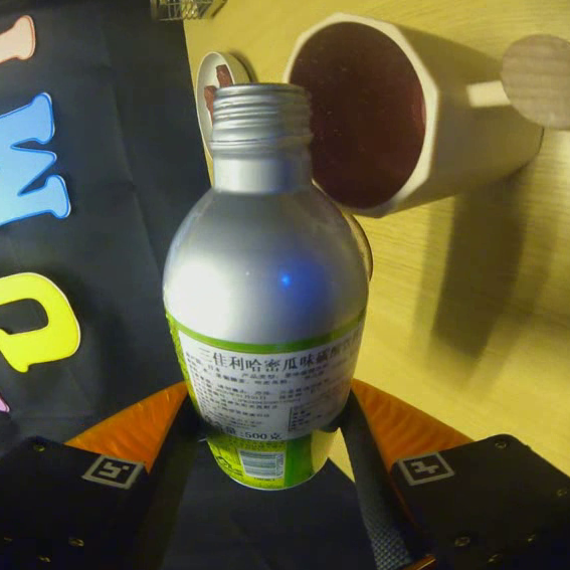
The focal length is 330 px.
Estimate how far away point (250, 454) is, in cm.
10.8
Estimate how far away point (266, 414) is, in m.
0.094
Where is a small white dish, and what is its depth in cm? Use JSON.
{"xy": [209, 78], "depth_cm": 45.0}
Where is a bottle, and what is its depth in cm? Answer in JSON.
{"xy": [266, 281], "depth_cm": 7.7}
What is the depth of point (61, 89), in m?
0.554
